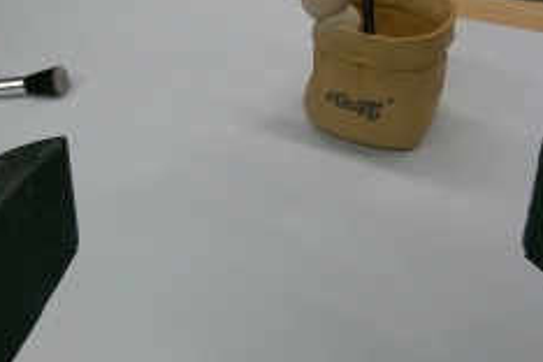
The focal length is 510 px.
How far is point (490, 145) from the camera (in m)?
0.295
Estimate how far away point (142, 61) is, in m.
0.411
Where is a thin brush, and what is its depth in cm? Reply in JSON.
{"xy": [47, 84], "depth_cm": 37.5}
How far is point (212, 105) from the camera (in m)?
0.353
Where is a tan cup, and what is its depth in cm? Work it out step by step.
Pixel: (379, 73)
Opposite edges: (313, 49), (445, 76)
Span in pixels = √((445 - 313)² + (76 - 49)²) = 135 px
Real span ≈ 7.3 cm
Depth = focal length × real span / span in pixels = 510 × 7.3 / 135 = 27.6 cm
